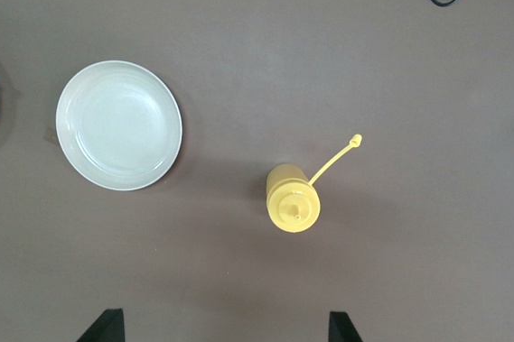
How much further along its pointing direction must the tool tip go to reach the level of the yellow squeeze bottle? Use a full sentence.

The along-axis distance from the fingertips to the yellow squeeze bottle works out to 247 mm.

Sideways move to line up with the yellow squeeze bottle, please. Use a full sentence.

The left/right displacement of the yellow squeeze bottle relative to the tool tip is 60 mm right.

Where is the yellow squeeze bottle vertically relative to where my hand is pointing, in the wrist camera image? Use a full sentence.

In the gripper frame, the yellow squeeze bottle's up/down displacement from the approach line is 20 mm up.

